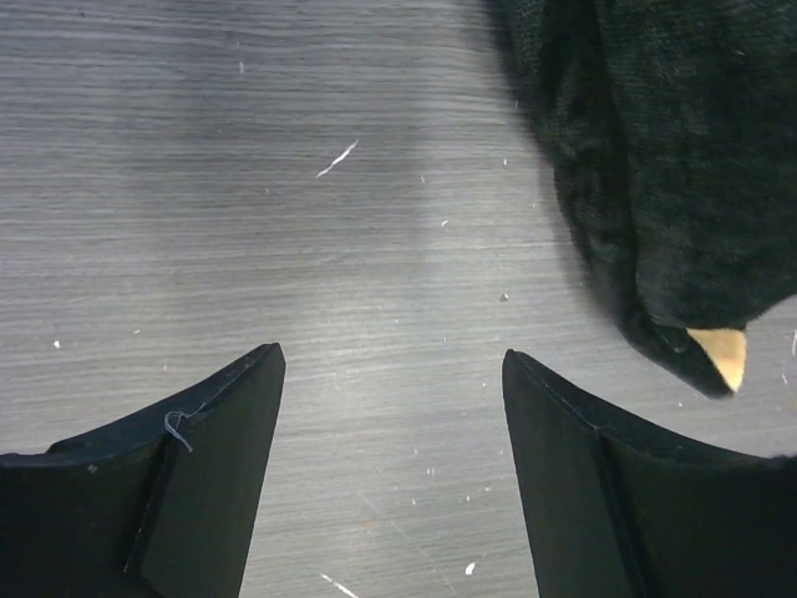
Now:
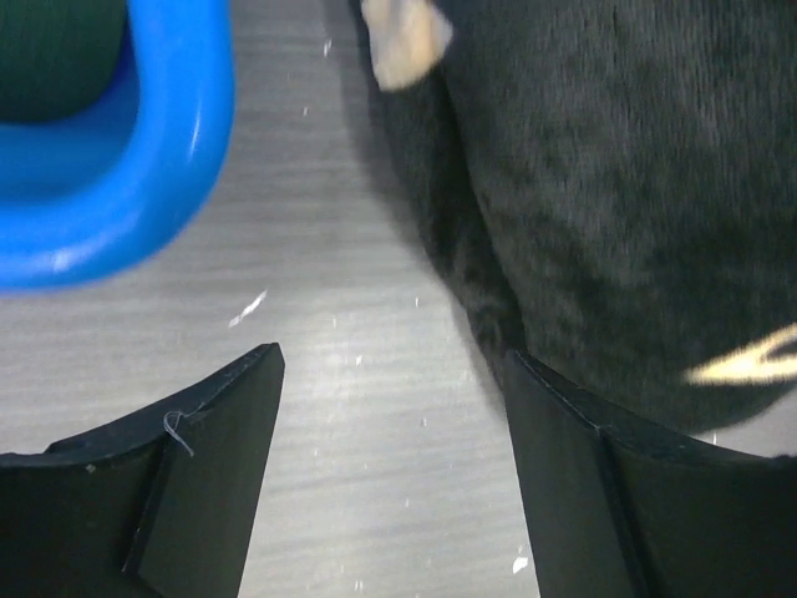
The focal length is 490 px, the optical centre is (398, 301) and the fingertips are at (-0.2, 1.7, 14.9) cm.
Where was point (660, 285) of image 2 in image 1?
out of view
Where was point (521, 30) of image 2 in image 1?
out of view
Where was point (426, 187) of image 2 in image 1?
[538, 2]
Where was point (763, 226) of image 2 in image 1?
out of view
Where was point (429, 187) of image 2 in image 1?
[541, 2]
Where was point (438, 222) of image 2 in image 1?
[549, 44]
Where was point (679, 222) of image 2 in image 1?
out of view
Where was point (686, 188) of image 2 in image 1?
out of view
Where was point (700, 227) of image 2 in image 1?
out of view
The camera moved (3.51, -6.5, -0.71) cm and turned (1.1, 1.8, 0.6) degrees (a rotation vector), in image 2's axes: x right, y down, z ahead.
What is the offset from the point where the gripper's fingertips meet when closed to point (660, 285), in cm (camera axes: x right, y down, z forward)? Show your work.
Same point in image 1: out of view, so can't triangulate
Depth by eye ≈ 15.4 cm
Right of the camera = (x − centre x) × depth ÷ focal length = (660 − 398) × 15.4 ÷ 490 = 8.2 cm
Down from the camera = (y − centre y) × depth ÷ focal length = (285 − 301) × 15.4 ÷ 490 = -0.5 cm
From the fingertips = (right, down, depth) − fingertips = (8.2, -0.5, 15.4) − (-0.2, 1.7, 14.9) = (8.4, -2.2, 0.5) cm
Between the fingers? no
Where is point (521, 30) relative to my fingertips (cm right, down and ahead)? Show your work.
Same point in image 1: out of view, so can't triangulate
Depth by eye ≈ 13.7 cm
Right of the camera = (x − centre x) × depth ÷ focal length = (521 − 398) × 13.7 ÷ 490 = 3.4 cm
Down from the camera = (y − centre y) × depth ÷ focal length = (30 − 301) × 13.7 ÷ 490 = -7.6 cm
From the fingertips = (right, down, depth) − fingertips = (3.4, -7.6, 13.7) − (-0.2, 1.7, 14.9) = (3.6, -9.3, -1.2) cm
Between the fingers? no
